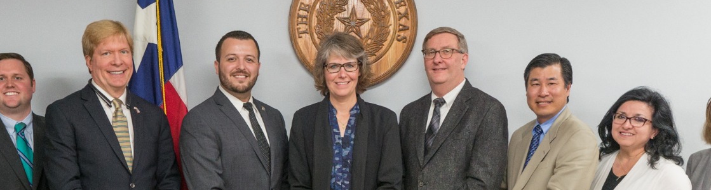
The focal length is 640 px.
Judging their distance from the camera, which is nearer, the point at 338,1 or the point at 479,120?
the point at 479,120

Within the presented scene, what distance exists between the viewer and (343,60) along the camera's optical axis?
9.03 feet

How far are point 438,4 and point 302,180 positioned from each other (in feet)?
4.73

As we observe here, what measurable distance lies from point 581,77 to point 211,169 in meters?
2.19

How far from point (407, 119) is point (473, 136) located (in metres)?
0.33

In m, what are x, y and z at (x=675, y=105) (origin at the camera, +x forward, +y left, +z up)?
(3.78, -1.80, -0.06)

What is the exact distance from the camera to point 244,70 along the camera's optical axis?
276 centimetres

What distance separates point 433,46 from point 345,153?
67 cm

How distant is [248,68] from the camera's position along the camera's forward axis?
2.77 m

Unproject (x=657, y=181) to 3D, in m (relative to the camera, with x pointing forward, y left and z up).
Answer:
(2.63, -1.19, -0.34)

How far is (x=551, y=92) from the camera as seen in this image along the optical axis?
294 centimetres

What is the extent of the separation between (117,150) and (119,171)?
88 mm

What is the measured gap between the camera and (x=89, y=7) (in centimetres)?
356

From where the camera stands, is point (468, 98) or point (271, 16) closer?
point (468, 98)

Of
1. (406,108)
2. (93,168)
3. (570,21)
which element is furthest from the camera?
(570,21)

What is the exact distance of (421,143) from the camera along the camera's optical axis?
287 cm

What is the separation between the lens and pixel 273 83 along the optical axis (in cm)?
361

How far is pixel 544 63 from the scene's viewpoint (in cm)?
295

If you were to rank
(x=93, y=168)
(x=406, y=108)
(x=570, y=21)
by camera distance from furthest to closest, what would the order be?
(x=570, y=21), (x=406, y=108), (x=93, y=168)

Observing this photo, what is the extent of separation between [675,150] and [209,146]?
1934 mm

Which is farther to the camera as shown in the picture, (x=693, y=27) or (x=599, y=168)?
(x=693, y=27)

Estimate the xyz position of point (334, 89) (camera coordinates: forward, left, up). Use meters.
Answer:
(2.78, 0.10, 0.02)

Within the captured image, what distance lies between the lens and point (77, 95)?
2.64 metres
